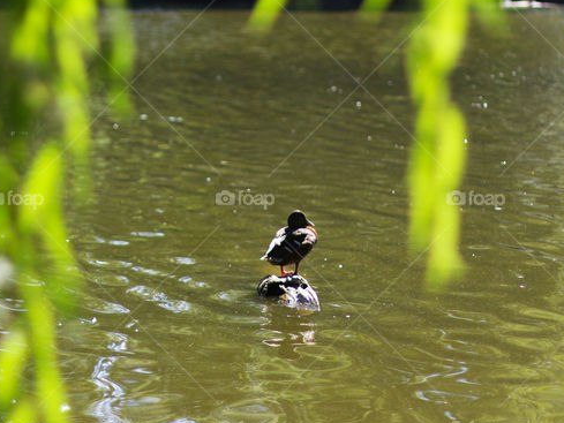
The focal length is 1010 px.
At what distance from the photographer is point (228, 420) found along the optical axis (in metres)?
5.55

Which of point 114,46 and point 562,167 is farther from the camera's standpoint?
point 562,167

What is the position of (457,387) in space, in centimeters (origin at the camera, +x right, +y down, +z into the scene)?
(103, 104, 600)

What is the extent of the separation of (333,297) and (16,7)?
239 inches

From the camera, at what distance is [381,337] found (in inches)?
268

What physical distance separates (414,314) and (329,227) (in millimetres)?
2327

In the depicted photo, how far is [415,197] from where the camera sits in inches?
60.0

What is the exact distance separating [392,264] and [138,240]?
7.19ft

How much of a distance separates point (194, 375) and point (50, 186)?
446cm

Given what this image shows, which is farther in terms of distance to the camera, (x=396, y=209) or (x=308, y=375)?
(x=396, y=209)

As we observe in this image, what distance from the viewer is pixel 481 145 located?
1348 cm

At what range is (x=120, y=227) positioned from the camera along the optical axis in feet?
29.8

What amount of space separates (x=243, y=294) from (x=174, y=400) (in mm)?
1947

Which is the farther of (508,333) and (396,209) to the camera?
(396,209)

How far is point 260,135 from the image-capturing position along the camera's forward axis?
45.1ft

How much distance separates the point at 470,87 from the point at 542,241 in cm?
1007

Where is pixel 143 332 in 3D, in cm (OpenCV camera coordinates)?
(-92, 81, 667)

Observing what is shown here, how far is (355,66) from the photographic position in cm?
2173

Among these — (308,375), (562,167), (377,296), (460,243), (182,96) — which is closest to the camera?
(308,375)

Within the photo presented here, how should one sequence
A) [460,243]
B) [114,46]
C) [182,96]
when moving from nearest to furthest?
[114,46] < [460,243] < [182,96]

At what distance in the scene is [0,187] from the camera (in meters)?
1.76

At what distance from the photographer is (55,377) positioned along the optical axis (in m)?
1.98

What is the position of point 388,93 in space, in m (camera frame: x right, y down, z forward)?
(1.85, -2.06, 17.79)
